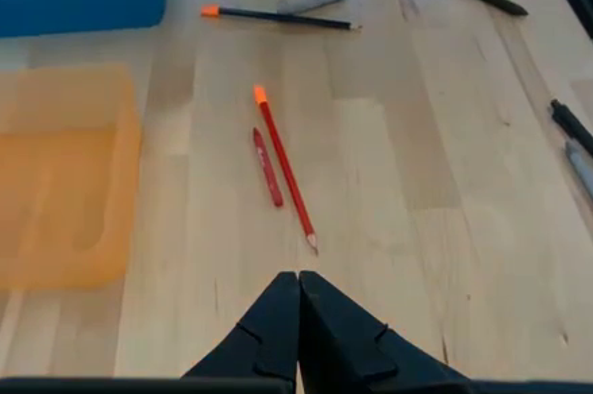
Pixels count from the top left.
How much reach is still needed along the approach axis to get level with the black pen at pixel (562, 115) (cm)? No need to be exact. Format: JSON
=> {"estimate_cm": 32}
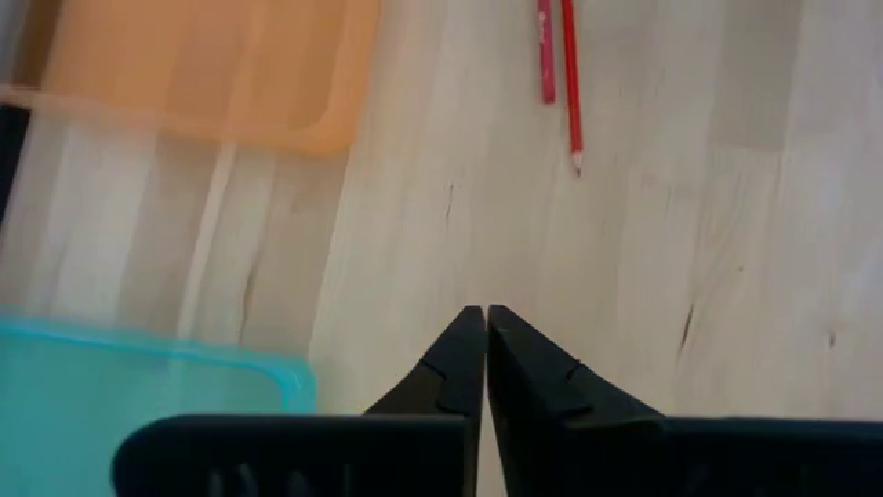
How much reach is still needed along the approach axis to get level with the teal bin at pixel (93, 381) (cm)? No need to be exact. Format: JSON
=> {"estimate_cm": 16}
